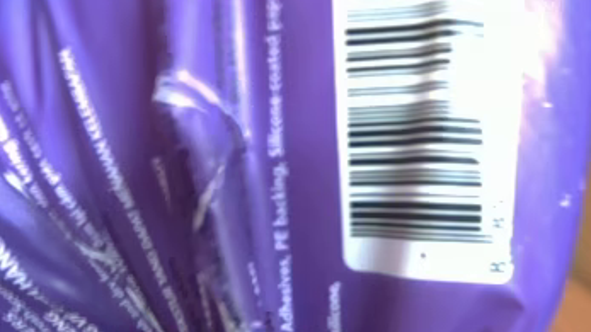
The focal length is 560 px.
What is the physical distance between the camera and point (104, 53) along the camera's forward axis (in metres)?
0.08

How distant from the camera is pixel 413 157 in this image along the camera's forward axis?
61 mm

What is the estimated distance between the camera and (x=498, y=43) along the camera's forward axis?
0.205 feet

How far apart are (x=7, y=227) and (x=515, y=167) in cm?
6.8

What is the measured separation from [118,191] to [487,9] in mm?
51

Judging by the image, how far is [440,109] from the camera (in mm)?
61

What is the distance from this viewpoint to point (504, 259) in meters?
0.06

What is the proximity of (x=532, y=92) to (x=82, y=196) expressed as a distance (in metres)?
0.06

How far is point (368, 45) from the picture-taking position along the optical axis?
6.4 centimetres

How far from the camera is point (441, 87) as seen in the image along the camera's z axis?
0.203 ft

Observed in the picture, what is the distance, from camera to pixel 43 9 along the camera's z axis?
79 millimetres

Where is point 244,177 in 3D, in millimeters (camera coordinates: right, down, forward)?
(-6, 1, 64)

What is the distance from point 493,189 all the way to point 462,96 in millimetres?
11

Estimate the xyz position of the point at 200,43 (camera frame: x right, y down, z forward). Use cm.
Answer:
(-1.2, -1.5, 6.9)

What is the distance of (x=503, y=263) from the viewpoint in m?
0.06

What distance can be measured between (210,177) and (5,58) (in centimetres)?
3.7

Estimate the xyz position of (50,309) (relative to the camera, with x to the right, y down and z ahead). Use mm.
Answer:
(-36, 21, 81)
